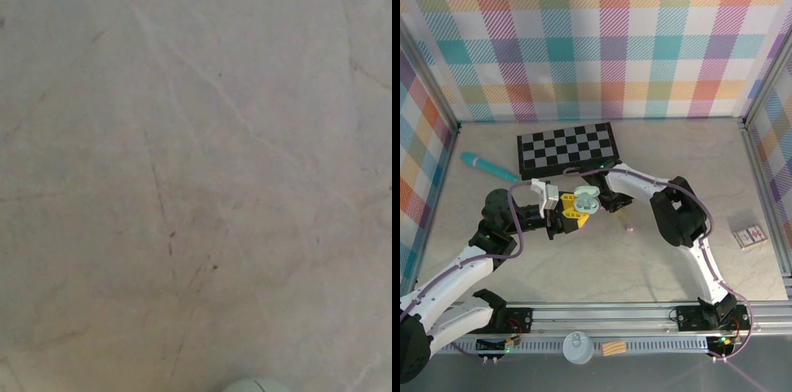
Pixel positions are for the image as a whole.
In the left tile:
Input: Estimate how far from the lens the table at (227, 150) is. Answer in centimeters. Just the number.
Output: 8.2
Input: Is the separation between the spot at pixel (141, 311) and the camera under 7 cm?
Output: No.
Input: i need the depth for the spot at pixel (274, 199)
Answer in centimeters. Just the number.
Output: 8.6
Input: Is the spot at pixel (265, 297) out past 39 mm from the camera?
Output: Yes.
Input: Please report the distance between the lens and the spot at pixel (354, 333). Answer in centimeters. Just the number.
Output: 9.7
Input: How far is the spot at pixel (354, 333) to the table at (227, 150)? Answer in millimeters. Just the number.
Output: 42
